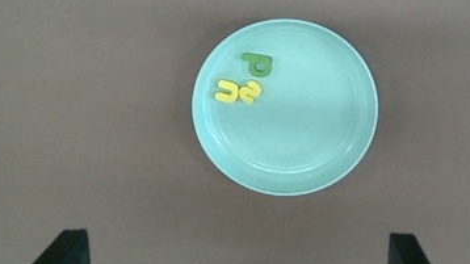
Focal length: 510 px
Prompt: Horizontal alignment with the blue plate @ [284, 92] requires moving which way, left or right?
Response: Right

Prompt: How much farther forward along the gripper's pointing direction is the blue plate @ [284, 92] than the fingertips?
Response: About 39.9 centimeters

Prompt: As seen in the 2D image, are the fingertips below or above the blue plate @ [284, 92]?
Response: Below

